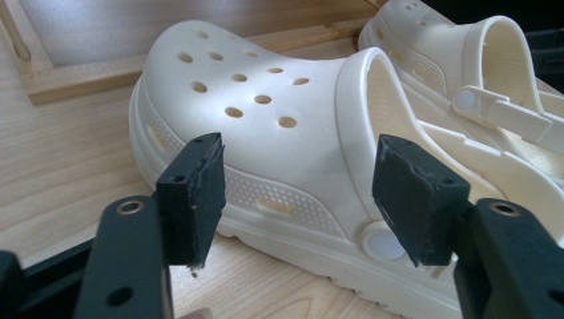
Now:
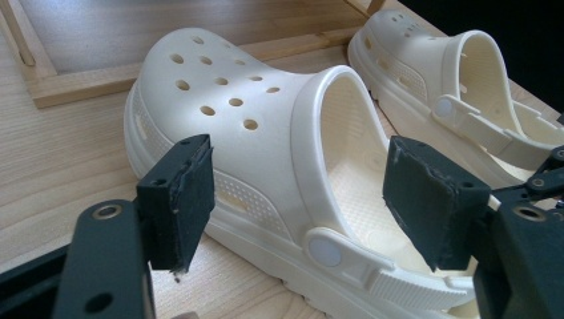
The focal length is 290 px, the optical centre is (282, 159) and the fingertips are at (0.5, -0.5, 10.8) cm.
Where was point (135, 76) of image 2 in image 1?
[138, 69]
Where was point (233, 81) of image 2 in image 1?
[252, 76]
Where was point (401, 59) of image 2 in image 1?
[416, 49]
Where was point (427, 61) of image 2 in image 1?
[446, 51]
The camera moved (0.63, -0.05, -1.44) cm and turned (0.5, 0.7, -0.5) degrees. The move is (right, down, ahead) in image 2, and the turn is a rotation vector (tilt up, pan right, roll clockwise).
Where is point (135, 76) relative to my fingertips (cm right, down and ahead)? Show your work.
In image 1: (138, 69)
Lens distortion: small
With the camera's turn undone = (138, 69) rotated by (-0.5, -0.7, 0.5) degrees = (135, 70)
Disparity in y = 70 − 76 = -6 px, too small to triangulate
Estimated depth ≈ 23.4 cm
Right of the camera ≈ -12.0 cm
Down from the camera ≈ -6.8 cm
Offset = (right, down, depth) − fingertips = (-12.0, -6.8, 23.4) − (0.5, -0.5, 10.8) = (-12.5, -6.3, 12.6) cm
Would closing now pinch that exact spot? no
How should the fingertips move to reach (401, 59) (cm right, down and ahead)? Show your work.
In image 1: (416, 49)
Lens distortion: small, but the point shifts too little to triangulate reliably
Estimated depth ≈ 29.2 cm
Right of the camera ≈ 12.1 cm
Down from the camera ≈ -10.2 cm
Offset = (right, down, depth) − fingertips = (12.1, -10.2, 29.2) − (0.5, -0.5, 10.8) = (11.6, -9.7, 18.4) cm
Would closing now pinch that exact spot? no
